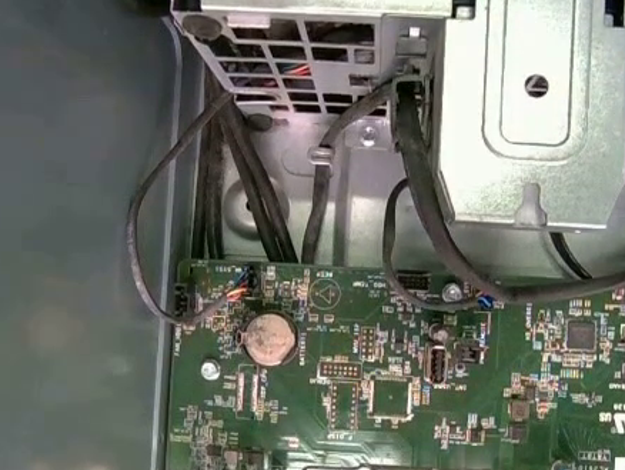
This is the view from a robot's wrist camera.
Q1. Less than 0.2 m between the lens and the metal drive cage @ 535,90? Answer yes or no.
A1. Yes.

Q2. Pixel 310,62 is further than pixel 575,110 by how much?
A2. About 0.046 m.

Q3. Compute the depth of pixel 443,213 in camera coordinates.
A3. About 0.154 m.

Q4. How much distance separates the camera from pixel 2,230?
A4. About 0.133 m.

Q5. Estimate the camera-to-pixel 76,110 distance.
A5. About 0.164 m.

